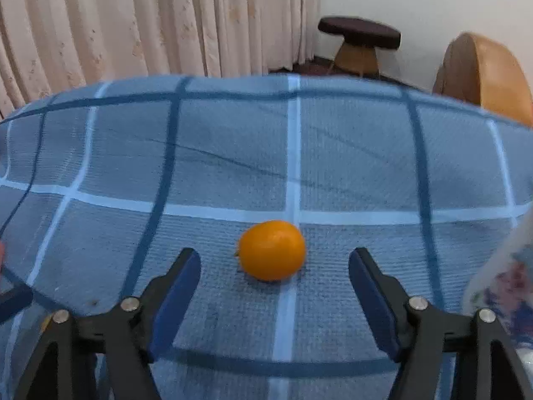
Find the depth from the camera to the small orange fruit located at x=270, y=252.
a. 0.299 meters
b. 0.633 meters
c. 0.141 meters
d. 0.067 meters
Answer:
c. 0.141 meters
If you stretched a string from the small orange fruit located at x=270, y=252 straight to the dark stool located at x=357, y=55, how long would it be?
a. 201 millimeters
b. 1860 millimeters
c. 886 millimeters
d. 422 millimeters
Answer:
b. 1860 millimeters
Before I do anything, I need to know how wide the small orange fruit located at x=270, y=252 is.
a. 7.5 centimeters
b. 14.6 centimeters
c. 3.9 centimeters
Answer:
c. 3.9 centimeters
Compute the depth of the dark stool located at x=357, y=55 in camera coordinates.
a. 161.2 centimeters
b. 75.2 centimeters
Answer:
a. 161.2 centimeters
